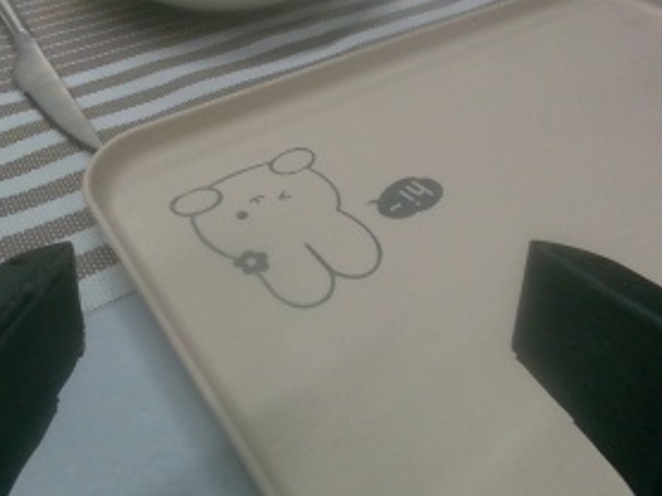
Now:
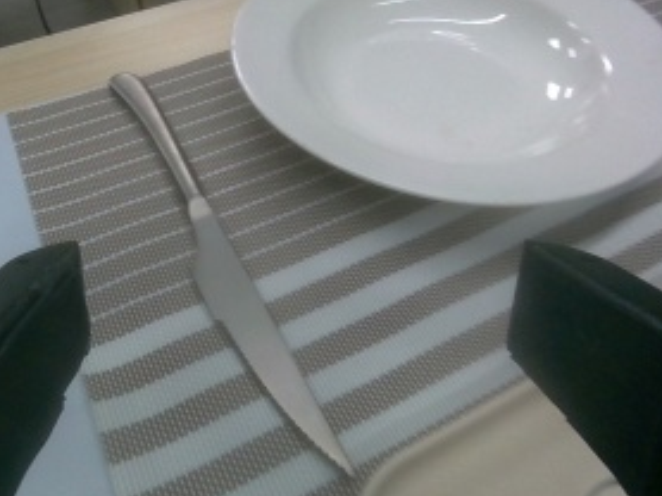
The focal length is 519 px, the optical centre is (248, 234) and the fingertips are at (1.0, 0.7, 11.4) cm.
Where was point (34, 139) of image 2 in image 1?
out of view
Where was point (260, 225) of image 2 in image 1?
[76, 50]
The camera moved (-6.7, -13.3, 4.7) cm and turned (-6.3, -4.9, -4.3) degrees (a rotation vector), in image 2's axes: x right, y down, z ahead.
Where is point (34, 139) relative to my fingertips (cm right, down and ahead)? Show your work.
In image 1: out of view, so can't triangulate
Estimated depth ≈ 26.2 cm
Right of the camera = (x - centre x) · depth / focal length = (34 - 248) · 26.2 / 519 = -10.8 cm
Down from the camera = (y - centre y) · depth / focal length = (139 - 234) · 26.2 / 519 = -4.8 cm
Offset = (right, down, depth) - fingertips = (-10.8, -4.8, 26.2) - (1.0, 0.7, 11.4) = (-11.8, -5.5, 14.8) cm
Between the fingers? no
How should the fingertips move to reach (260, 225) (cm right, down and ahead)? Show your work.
In image 1: (76, 50)
Lens distortion: small
With the camera's turn undone = (76, 50) rotated by (6.3, 4.9, 4.3) degrees = (134, -23)
Disparity in y = -23 - 225 = -248 px
Pixels from centre = -23 - 234 = -257 px
Depth = (focal length · move down - pixels from centre · move ahead) / disparity = (519 · (-13.3) - (-257) · 4.7) / (-248) = (-6902.7 - (-1207.9)) / (-248) = -5694.8 / (-248) = 23.0 cm
Right of the camera = (x - centre x) · depth / focal length = (260 - 248) · 23.0 / 519 = 0.5 cm
Down from the camera = (y - centre y) · depth / focal length = (225 - 234) · 23.0 / 519 = -0.4 cm
Offset = (right, down, depth) - fingertips = (0.5, -0.4, 23.0) - (1.0, 0.7, 11.4) = (-0.5, -1.1, 11.6) cm
Between the fingers? no
